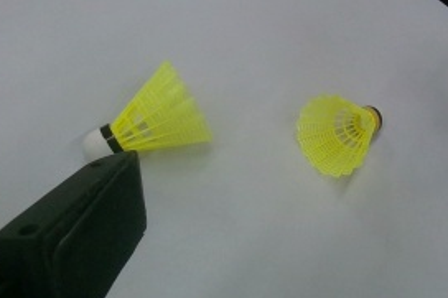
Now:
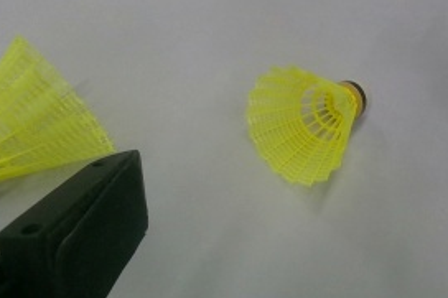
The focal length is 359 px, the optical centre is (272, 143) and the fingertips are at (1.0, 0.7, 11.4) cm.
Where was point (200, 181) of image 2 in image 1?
[262, 167]
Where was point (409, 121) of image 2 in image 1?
[413, 139]
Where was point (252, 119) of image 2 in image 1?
[300, 127]
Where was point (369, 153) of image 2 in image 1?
[381, 160]
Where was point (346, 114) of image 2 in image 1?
[366, 130]
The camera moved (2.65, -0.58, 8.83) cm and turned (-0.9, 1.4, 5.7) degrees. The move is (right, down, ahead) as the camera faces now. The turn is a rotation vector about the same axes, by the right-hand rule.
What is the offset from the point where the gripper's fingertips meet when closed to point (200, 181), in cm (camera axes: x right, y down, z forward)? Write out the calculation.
Same point in image 1: (262, 167)
Lens distortion: small
With the camera's turn undone = (262, 167) rotated by (0.9, -1.4, -5.7) degrees = (255, 163)
Parallax in x = 255 - 200 = 55 px
Pixels from centre = 255 - 272 = -17 px
Depth = (focal length * move right - pixels from centre * move ahead) / parallax = (359 * 2.65 - (-17) * 8.83) / 55 = (951.35 - (-150.11)) / 55 = 1101.46 / 55 = 20.0 cm
Right of the camera = (x - centre x) * depth / focal length = (200 - 272) * 20.0 / 359 = -4.0 cm
Down from the camera = (y - centre y) * depth / focal length = (181 - 143) * 20.0 / 359 = 2.1 cm
Offset = (right, down, depth) - fingertips = (-4.0, 2.1, 20.0) - (1.0, 0.7, 11.4) = (-5.0, 1.4, 8.6) cm
Between the fingers? no
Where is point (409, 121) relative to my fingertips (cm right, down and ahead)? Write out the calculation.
Same point in image 1: (413, 139)
Lens distortion: small
With the camera's turn undone = (413, 139) rotated by (0.9, -1.4, -5.7) degrees = (402, 120)
Parallax in x = 402 - 409 = -7 px, too small to triangulate
Depth: about 25.9 cm
Right of the camera = (x - centre x) * depth / focal length = (409 - 272) * 25.9 / 359 = 9.9 cm
Down from the camera = (y - centre y) * depth / focal length = (121 - 143) * 25.9 / 359 = -1.6 cm
Offset = (right, down, depth) - fingertips = (9.9, -1.6, 25.9) - (1.0, 0.7, 11.4) = (8.9, -2.3, 14.5) cm
Between the fingers? no
